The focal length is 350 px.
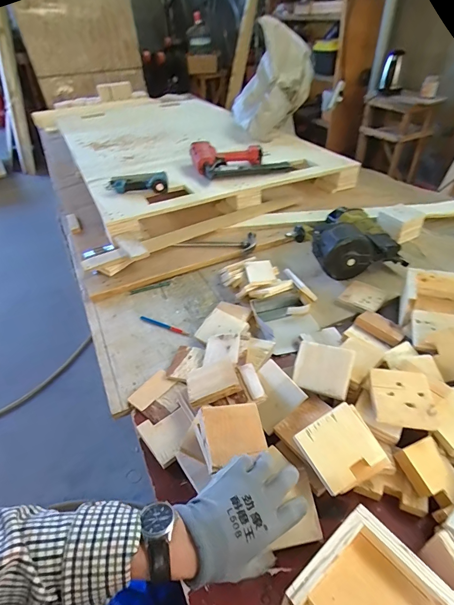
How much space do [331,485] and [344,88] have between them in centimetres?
270.4

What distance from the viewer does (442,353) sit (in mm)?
617

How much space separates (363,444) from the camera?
46.7 centimetres

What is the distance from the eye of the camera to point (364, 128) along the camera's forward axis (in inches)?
91.24

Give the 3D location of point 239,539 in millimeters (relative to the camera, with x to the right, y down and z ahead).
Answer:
(13, 250, 365)

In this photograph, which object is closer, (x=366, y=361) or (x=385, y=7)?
(x=366, y=361)

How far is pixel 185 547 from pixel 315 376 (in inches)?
12.56

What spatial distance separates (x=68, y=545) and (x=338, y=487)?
0.314 metres

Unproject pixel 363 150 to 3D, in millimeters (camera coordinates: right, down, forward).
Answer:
(989, -1104, 2509)

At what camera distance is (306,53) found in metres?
1.383

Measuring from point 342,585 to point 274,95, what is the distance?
5.193 ft

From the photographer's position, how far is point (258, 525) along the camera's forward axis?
0.377m

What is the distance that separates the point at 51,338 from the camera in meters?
2.039

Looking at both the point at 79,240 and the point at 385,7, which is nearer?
the point at 79,240

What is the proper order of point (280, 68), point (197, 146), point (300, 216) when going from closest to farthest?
point (300, 216) → point (197, 146) → point (280, 68)

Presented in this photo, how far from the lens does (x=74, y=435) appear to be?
127.9cm

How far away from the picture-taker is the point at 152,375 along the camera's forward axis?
67.5cm

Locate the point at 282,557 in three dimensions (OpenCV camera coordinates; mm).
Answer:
(69, 322, 436)

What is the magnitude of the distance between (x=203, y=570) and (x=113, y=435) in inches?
40.76

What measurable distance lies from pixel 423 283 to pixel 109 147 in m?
1.260

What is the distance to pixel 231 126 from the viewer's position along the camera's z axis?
5.390ft

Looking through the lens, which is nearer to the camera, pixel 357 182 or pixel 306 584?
pixel 306 584

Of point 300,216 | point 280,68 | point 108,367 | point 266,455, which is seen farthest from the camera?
point 280,68
